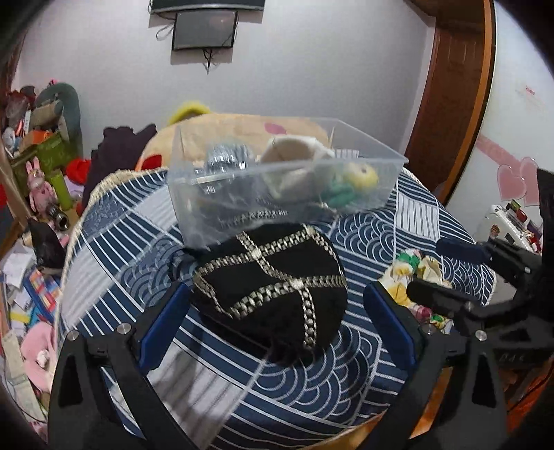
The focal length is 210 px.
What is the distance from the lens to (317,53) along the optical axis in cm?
119.5

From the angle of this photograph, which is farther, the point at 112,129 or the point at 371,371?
the point at 112,129

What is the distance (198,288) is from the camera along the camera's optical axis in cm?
12.5

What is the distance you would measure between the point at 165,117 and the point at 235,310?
1.553m

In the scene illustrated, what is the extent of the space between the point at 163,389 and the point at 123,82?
64.64 inches

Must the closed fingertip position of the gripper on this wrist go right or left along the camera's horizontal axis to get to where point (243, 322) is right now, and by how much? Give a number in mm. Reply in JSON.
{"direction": "left", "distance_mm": 18}

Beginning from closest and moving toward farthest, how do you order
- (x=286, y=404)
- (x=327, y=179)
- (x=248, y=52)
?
(x=286, y=404) → (x=327, y=179) → (x=248, y=52)

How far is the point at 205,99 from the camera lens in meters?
1.229

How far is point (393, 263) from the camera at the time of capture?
17.3 centimetres

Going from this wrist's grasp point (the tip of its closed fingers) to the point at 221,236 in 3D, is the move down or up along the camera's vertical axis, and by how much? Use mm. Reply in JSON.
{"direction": "up", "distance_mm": 24}

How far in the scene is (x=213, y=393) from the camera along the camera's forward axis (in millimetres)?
98

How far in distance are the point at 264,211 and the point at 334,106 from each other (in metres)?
1.736

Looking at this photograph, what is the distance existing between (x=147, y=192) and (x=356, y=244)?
0.870 ft

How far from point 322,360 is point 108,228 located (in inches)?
9.96

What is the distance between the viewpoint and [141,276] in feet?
0.513

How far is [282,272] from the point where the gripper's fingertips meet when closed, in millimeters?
7

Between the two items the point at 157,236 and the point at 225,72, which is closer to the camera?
the point at 157,236

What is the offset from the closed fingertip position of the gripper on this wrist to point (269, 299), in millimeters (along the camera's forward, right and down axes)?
(-21, -4, 6)

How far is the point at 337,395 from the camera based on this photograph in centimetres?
10.0

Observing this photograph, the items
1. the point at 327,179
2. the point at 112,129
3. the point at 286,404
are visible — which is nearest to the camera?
the point at 286,404

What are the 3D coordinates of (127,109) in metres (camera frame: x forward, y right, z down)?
(1.047, -1.038, -0.793)

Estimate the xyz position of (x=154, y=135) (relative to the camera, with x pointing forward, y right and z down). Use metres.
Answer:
(0.599, -0.421, -0.302)

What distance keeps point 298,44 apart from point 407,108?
54.26 inches

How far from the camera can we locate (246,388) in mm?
103

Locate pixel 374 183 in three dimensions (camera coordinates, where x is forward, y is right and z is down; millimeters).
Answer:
(218, 109, -45)

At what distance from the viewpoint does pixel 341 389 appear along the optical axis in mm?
103

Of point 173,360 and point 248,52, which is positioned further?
point 248,52
